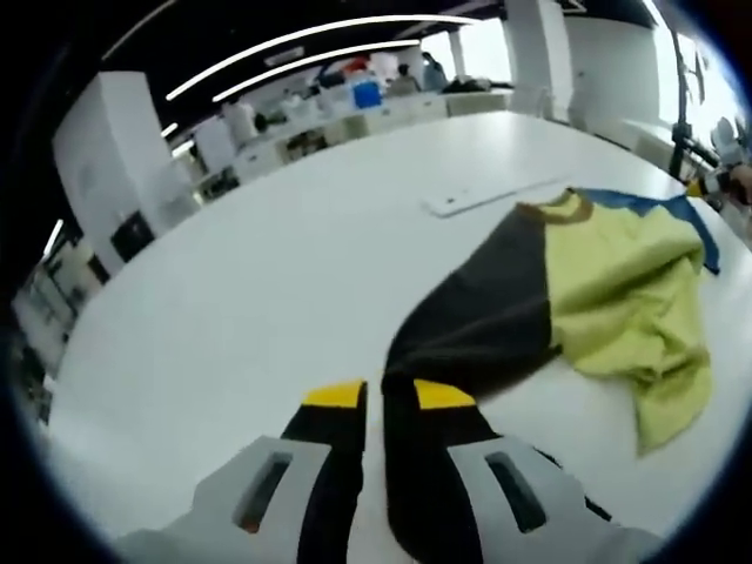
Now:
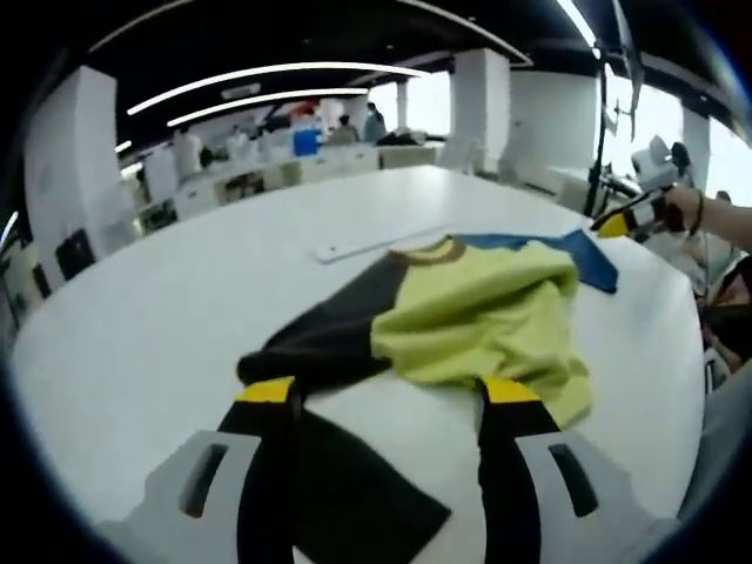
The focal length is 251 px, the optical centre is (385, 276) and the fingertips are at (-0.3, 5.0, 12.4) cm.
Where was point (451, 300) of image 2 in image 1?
[619, 272]
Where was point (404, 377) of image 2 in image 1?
[575, 368]
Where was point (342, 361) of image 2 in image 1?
[521, 356]
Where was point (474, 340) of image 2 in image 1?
[626, 320]
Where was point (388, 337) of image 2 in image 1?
[565, 320]
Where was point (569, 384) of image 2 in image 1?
[698, 375]
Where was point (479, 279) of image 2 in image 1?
[645, 248]
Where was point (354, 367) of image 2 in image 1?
[528, 358]
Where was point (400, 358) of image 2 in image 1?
[571, 345]
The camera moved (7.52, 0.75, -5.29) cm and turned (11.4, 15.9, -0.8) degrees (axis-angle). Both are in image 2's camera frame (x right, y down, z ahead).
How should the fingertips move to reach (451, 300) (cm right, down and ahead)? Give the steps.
Match in image 1: (619, 272)
Lens distortion: too large to triangulate
Depth ~ 21.9 cm
Right of the camera ~ 6.0 cm
Down from the camera ~ 2.2 cm
Offset = (right, down, depth) - fingertips = (6.0, 2.2, 21.9) - (-0.3, 5.0, 12.4) = (6.3, -2.8, 9.5) cm
Between the fingers? no
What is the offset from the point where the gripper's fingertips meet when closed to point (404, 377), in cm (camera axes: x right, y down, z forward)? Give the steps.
Match in image 1: (575, 368)
Lens distortion: too large to triangulate
Depth ~ 19.4 cm
Right of the camera ~ 1.6 cm
Down from the camera ~ 8.4 cm
Offset = (right, down, depth) - fingertips = (1.6, 8.4, 19.4) - (-0.3, 5.0, 12.4) = (1.9, 3.4, 7.0) cm
Between the fingers? no
